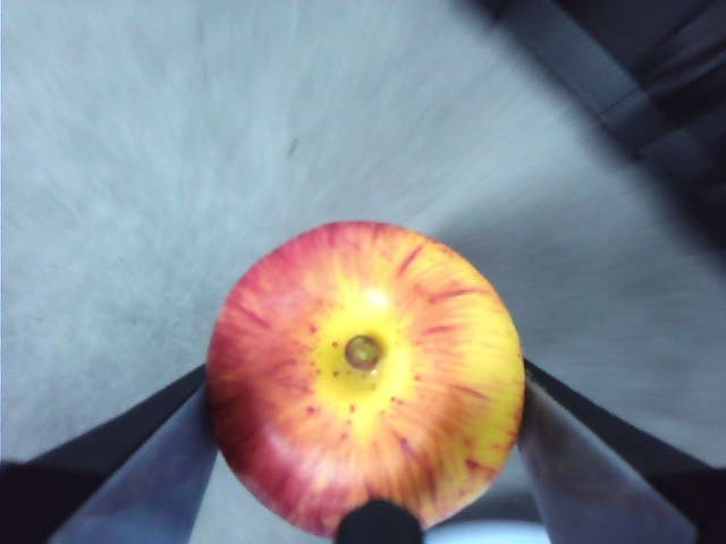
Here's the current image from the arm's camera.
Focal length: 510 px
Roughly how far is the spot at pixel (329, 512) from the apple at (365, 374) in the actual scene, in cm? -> 2.6
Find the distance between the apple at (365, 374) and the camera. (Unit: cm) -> 9.9
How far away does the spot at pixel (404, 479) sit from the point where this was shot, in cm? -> 9.4
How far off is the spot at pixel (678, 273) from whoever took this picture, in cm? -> 22.4
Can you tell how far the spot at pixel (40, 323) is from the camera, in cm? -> 22.7
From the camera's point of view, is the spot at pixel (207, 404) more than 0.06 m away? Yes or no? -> yes
